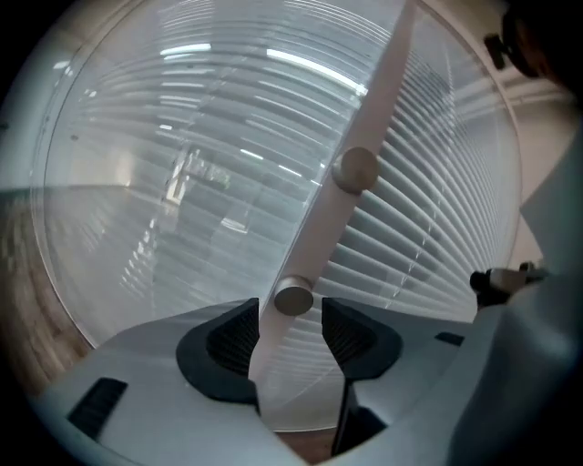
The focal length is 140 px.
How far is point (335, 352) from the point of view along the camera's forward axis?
0.241ft

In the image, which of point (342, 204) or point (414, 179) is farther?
point (414, 179)

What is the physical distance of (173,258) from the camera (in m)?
0.127

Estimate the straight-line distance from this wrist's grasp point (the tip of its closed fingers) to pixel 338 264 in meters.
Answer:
0.057

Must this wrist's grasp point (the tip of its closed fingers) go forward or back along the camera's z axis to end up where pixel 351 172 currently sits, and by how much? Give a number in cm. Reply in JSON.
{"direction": "back", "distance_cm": 2.7}

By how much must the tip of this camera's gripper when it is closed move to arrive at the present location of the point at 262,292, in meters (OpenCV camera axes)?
(-0.040, 0.012, 0.032)

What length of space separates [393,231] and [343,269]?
7.7cm

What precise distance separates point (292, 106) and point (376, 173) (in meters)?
0.104

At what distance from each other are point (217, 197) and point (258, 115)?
0.293 ft

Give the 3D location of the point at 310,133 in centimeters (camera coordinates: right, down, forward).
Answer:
(1.7, -9.6, 11.4)

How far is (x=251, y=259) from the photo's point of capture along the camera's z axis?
13.4 centimetres

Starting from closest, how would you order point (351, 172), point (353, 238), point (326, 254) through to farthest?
point (351, 172) < point (326, 254) < point (353, 238)

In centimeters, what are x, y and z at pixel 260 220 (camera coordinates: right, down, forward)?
(-3.0, -1.2, 12.7)

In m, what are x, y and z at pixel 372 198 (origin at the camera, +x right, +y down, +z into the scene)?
(0.085, -0.036, 0.133)

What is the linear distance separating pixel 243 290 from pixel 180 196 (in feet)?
0.396

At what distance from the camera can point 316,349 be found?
170mm

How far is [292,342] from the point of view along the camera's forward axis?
0.161 meters

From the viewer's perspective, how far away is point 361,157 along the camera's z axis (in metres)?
0.080

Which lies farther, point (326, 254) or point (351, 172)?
point (326, 254)

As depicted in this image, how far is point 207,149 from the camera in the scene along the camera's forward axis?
0.109 m

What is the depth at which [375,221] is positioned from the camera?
0.138m

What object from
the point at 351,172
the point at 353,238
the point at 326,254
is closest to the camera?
the point at 351,172

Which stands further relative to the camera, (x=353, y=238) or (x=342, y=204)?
(x=353, y=238)

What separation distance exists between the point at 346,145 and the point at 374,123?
4.0 cm

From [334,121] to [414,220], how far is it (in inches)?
5.98

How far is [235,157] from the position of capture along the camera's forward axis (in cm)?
11.3

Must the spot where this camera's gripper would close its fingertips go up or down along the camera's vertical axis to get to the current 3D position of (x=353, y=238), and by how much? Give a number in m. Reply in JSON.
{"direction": "up", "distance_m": 0.048}
